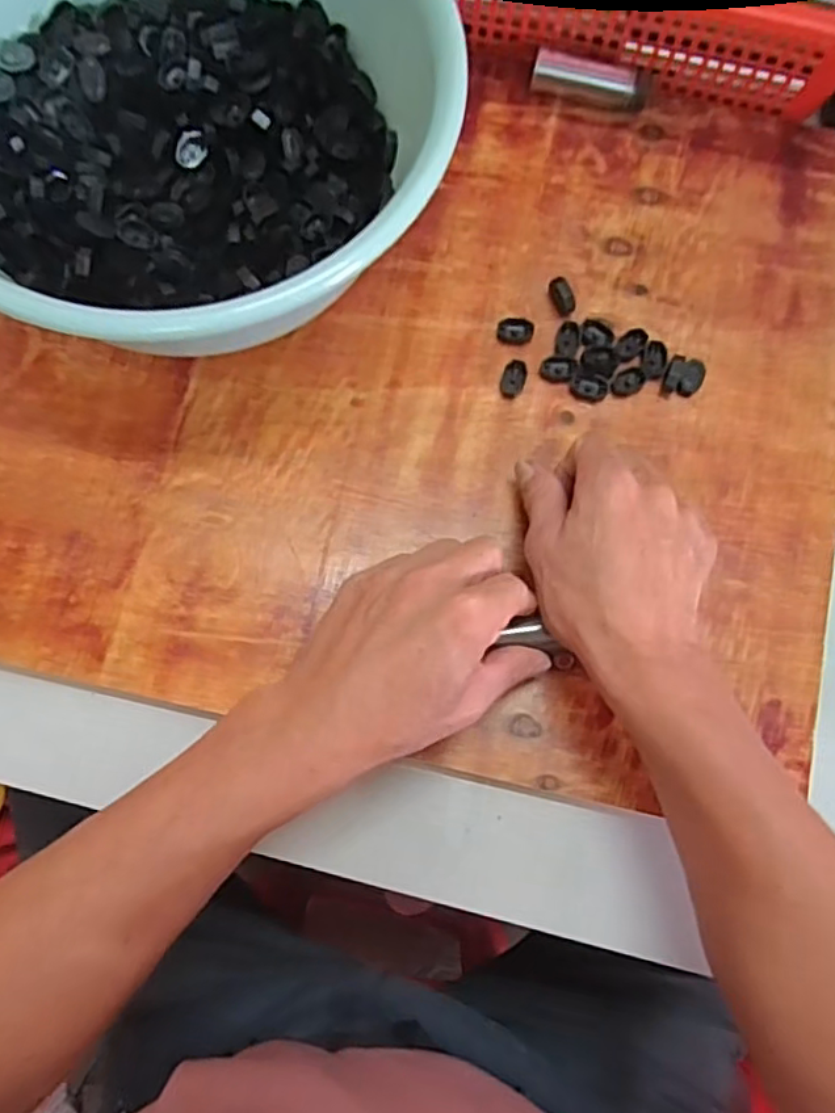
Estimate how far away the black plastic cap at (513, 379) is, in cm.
44.7
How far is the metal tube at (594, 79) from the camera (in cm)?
47.9
